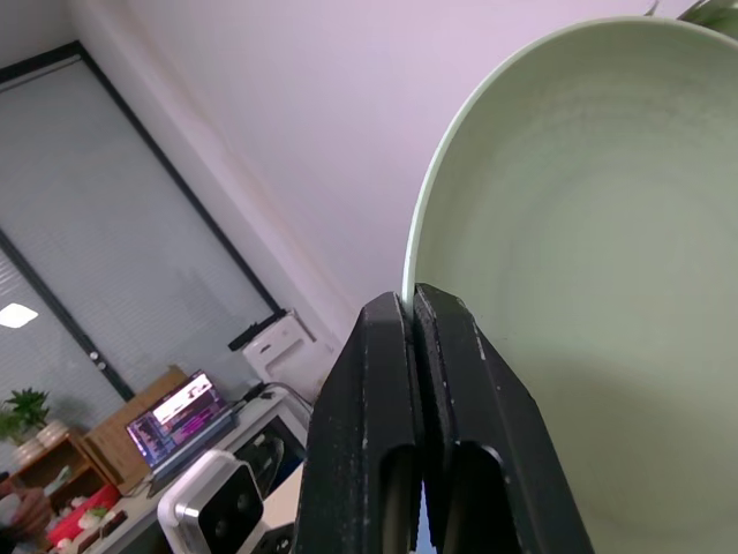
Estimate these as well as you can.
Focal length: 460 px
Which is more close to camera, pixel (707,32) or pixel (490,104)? It looks like pixel (490,104) is nearer.
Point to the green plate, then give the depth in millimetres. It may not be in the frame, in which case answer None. (577,230), 131 mm
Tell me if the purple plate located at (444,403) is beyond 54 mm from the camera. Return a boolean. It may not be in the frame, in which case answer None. None
